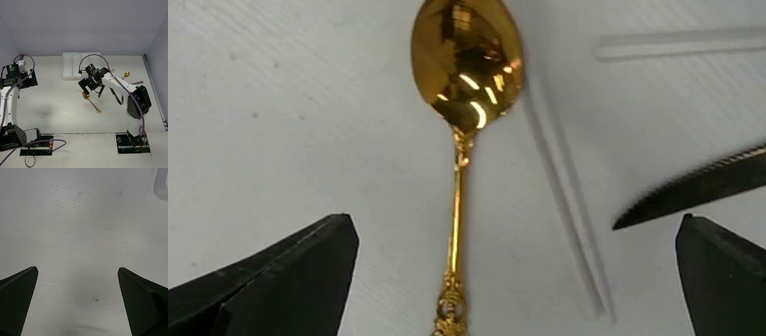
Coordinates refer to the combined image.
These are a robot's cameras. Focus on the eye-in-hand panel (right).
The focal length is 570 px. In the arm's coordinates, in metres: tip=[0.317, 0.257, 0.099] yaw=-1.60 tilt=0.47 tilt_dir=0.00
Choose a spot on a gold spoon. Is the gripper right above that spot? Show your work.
Gold spoon: at (458, 172)
Going straight down, the gripper lands at: (518, 111)
Gap right in the image ≈ -0.025 m
Gap up in the image ≈ -0.027 m
Image right, in the arm's axes = (cos(yaw), sin(yaw)) = (cos(-1.60), sin(-1.60)) = (-0.029, -1.000)
Image up, in the arm's axes = (-sin(yaw), cos(yaw)) = (1.000, -0.029)
Move = gap right × image right + gap up × image up = -0.025 × (-0.029, -1.000) + (-0.027) × (1.000, -0.029) = (-0.026, 0.026) m
Goal = tip + move = (0.317, 0.257) + (-0.026, 0.026) = (0.291, 0.283) m
Distance to move = √((-0.026)² + 0.026²) = 0.037 m
Lined up (within 0.02 m)? 0.037 ≥ 0.02, so no
